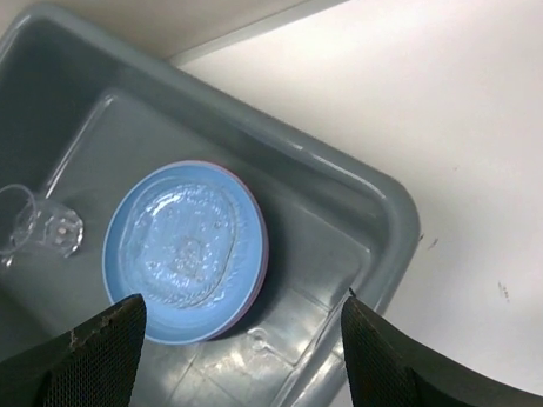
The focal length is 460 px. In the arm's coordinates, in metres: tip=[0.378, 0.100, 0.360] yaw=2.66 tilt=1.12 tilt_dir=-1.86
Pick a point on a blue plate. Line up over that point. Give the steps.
Blue plate: pixel (185, 245)
Spot straight below the gripper: (381, 334)
Error right in the picture ≈ -0.206 m
Error up in the picture ≈ 0.100 m
Picture right, in the arm's axes = (cos(yaw), sin(yaw)) = (cos(2.66), sin(2.66)) = (-0.886, 0.463)
Picture up, in the arm's axes = (-sin(yaw), cos(yaw)) = (-0.463, -0.886)
Move = error right * picture right + error up * picture up = -0.206 * (-0.886, 0.463) + 0.100 * (-0.463, -0.886) = (0.136, -0.184) m
Goal = tip + move = (0.378, 0.100) + (0.136, -0.184) = (0.514, -0.084) m
Length of the move = sqrt(0.136^2 + (-0.184)^2) = 0.229 m
Lined up already (within 0.02 m)? 0.229 >= 0.02, so no
